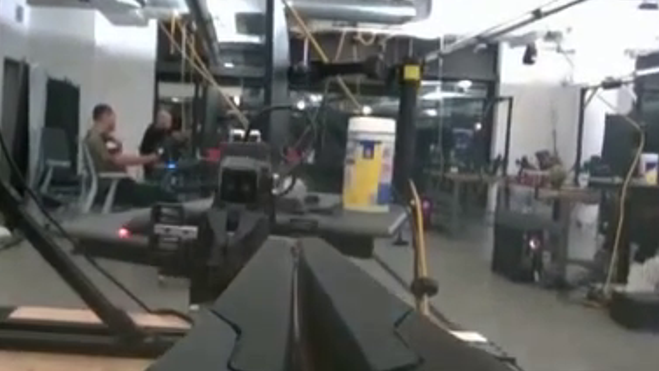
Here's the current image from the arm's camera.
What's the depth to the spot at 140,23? Roughly 507 centimeters
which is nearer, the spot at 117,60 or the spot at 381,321 The spot at 381,321
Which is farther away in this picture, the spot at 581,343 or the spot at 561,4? The spot at 561,4
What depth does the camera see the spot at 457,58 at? Roughly 547 centimeters
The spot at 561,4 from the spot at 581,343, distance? Roughly 269 centimeters
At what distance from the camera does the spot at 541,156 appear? Roughly 525 centimeters
